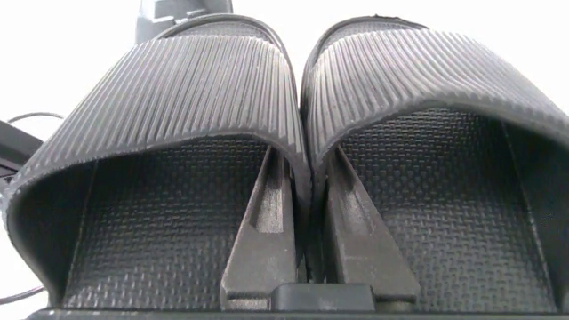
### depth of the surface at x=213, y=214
10.6 centimeters

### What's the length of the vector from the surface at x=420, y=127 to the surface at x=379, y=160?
2.4 centimeters

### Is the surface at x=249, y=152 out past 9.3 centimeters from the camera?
Yes

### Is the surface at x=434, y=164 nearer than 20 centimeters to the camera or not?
Yes

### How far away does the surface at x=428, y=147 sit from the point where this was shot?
11.8 centimeters

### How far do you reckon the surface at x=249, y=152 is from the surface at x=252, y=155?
0.2 centimeters

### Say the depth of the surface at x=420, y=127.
12.1 centimeters

